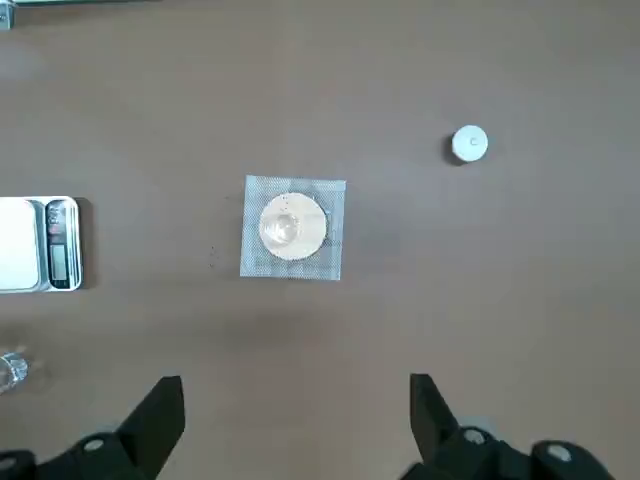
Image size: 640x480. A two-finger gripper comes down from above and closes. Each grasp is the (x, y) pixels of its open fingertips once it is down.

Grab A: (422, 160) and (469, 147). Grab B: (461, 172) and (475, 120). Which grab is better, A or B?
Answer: B

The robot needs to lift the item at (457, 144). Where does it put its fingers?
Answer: [[454, 125], [477, 166]]

